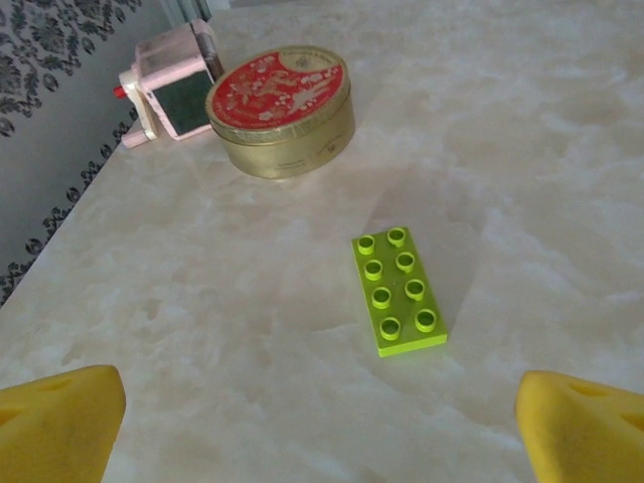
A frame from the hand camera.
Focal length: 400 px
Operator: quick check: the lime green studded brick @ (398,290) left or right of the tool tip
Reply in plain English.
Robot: Right, no doubt.
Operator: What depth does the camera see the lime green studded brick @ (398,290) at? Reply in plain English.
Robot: Estimated at 18.9 centimeters.
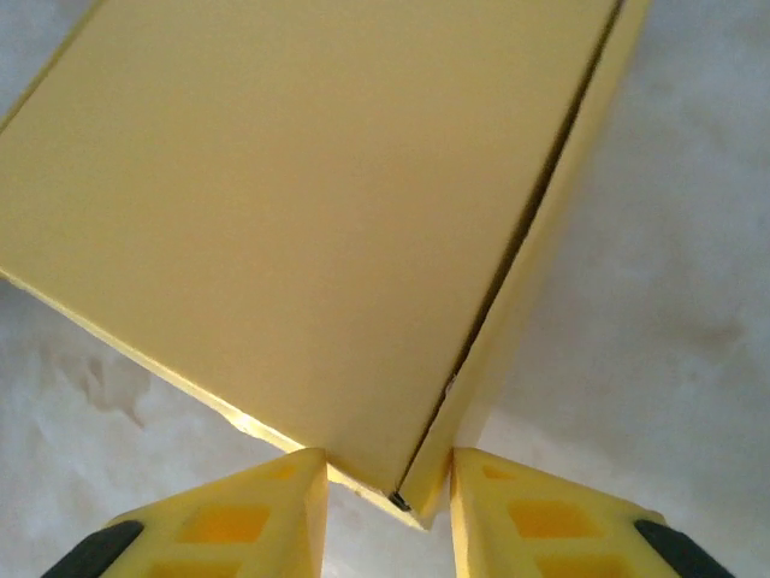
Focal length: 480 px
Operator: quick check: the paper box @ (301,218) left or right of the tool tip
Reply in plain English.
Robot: Left, no doubt.
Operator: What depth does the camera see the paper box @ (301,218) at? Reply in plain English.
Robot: Estimated at 11.8 centimeters.
